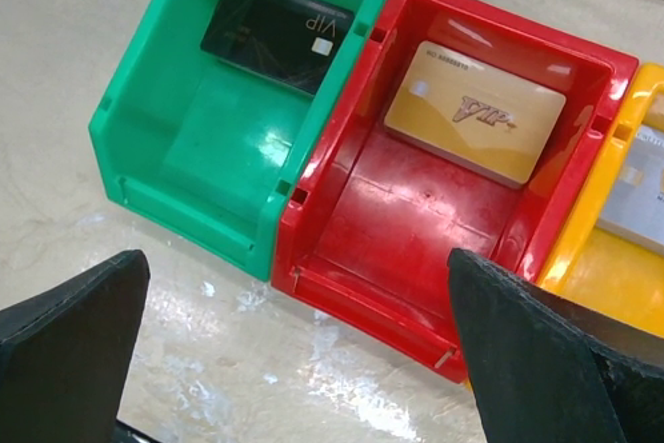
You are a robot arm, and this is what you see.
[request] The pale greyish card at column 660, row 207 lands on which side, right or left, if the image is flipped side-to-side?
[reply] left
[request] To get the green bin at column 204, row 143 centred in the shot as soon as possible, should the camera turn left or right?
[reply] left
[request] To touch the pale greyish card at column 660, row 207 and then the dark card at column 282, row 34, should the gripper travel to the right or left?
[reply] left
